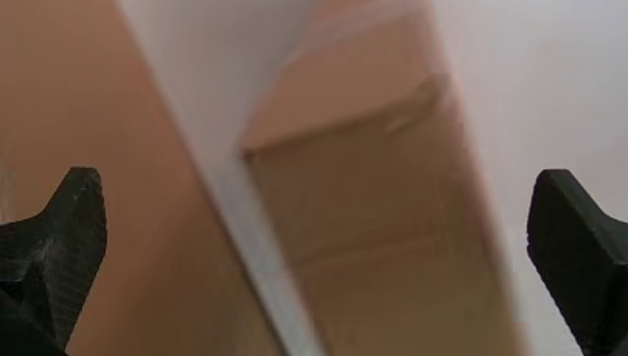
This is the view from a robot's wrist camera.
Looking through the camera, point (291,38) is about 38.7 centimetres away.
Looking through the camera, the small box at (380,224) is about 15.4 centimetres away.
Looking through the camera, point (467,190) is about 14.8 centimetres away.
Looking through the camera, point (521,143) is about 40.8 centimetres away.
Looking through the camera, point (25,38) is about 29.2 centimetres away.
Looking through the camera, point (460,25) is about 37.6 centimetres away.
